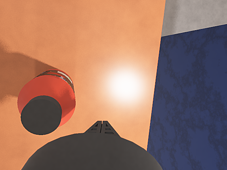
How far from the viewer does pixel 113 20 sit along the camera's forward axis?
0.260 m

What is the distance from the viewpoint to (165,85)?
32.73 inches

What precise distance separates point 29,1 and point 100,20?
0.098m

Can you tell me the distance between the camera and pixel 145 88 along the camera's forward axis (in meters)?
0.293

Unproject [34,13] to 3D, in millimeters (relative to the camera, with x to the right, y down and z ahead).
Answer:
(-107, -96, 233)

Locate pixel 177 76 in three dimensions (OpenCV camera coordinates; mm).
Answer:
(279, -35, 744)

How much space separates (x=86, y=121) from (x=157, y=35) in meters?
0.183

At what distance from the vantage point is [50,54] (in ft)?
0.808

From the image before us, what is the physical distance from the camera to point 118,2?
0.258 meters

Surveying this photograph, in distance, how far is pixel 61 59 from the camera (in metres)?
0.251

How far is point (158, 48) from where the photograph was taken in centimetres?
28.6

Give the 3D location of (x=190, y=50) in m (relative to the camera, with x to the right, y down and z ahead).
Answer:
(0.301, -0.133, 0.674)

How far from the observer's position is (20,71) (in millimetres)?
240

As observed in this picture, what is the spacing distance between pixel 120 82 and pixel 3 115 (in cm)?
18.3

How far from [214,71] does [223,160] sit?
0.910ft

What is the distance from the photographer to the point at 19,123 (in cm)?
25.1
